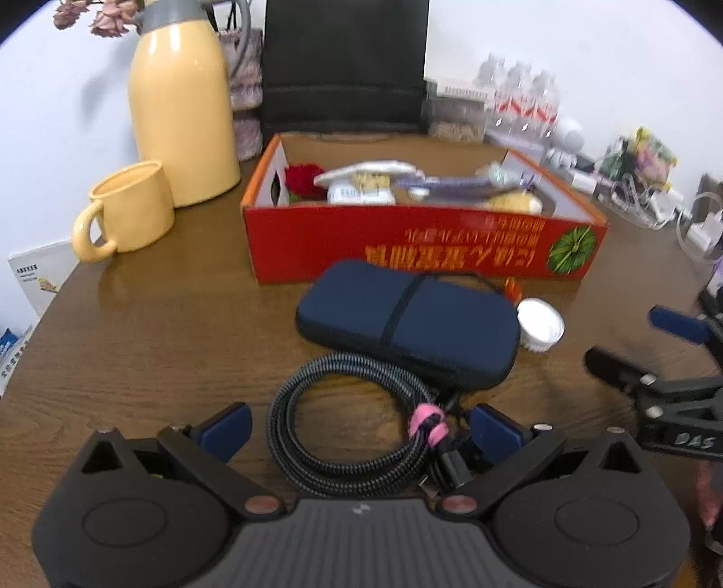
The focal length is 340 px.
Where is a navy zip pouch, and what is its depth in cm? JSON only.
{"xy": [455, 335], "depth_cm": 19.0}
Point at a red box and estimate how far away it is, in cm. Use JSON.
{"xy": [294, 241], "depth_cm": 24.2}
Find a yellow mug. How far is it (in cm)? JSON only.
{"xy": [131, 205], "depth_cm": 27.9}
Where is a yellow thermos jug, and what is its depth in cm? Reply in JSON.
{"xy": [179, 97], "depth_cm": 28.5}
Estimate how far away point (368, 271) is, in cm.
23.6
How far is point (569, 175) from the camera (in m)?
0.544
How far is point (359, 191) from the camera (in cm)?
29.9
